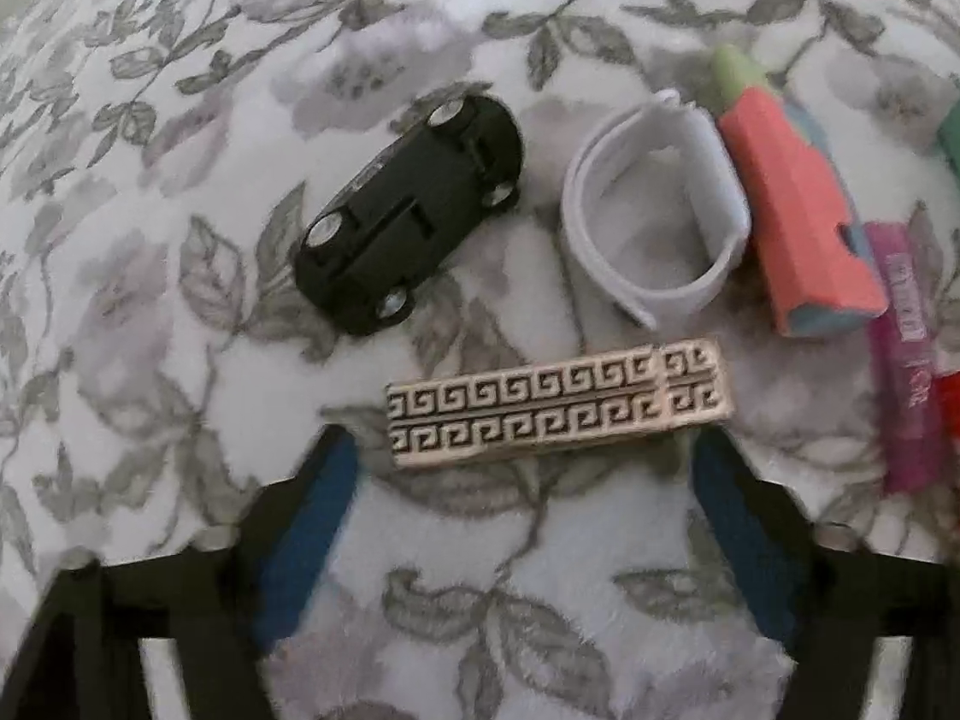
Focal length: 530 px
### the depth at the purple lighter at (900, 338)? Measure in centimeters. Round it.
12 centimeters.

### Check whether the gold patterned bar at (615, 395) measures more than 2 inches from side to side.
No.

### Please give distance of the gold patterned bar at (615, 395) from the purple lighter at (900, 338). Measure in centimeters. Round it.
8 centimeters.

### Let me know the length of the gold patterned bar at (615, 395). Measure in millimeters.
80 millimeters.

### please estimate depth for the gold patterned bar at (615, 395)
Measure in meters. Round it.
0.12 meters.

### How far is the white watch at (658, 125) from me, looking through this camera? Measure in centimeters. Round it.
13 centimeters.

